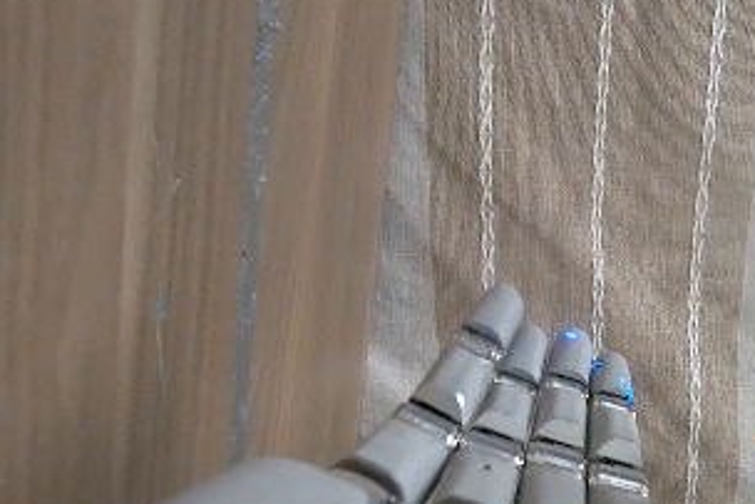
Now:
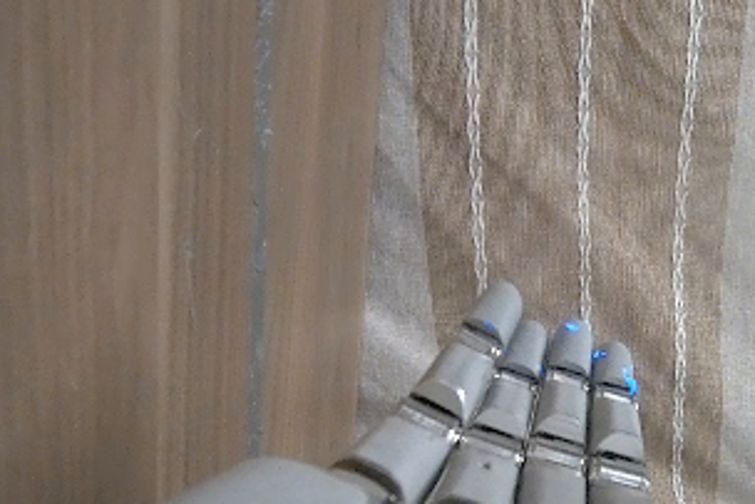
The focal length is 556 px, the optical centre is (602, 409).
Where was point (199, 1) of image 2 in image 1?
[184, 44]
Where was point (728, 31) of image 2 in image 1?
[749, 78]
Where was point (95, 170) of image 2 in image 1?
[40, 230]
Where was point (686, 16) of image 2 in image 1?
[706, 63]
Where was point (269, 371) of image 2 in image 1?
[255, 430]
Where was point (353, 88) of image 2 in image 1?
[362, 131]
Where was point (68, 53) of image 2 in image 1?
[8, 101]
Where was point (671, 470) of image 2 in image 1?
out of view
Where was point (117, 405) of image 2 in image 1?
[59, 493]
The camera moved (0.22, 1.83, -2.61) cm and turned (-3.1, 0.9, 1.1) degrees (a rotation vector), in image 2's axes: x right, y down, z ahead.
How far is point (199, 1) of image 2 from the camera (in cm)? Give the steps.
In image 1: (184, 44)
Lens distortion: small, but non-square pixels can throw off triangulation
Depth by eye: about 20.6 cm
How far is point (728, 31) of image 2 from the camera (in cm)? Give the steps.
In image 1: (749, 78)
Lens distortion: small, but non-square pixels can throw off triangulation
Depth by eye: about 53.1 cm
